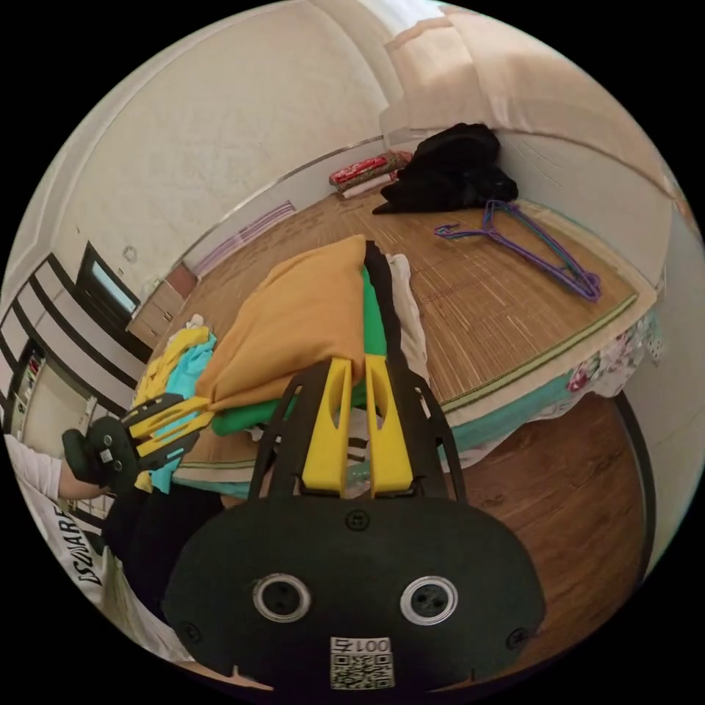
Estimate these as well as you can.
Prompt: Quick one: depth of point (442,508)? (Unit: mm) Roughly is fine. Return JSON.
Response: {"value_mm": 45}

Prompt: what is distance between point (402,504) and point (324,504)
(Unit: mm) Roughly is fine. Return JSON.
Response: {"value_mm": 21}

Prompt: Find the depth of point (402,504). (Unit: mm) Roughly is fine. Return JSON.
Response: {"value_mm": 48}

